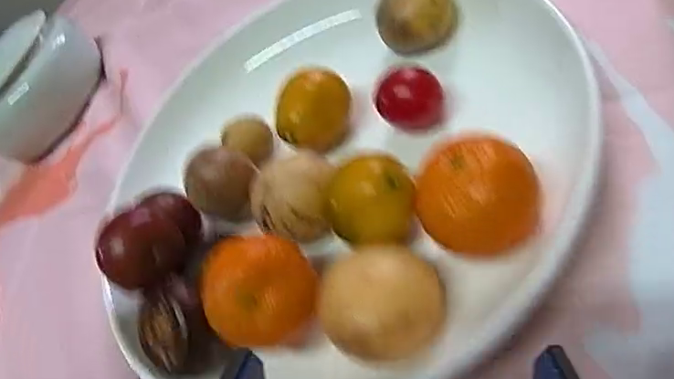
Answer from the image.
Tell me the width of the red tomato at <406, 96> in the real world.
3.2 centimeters
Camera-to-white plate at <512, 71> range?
25.8 centimeters
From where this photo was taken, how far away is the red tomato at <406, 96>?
24.8 centimeters
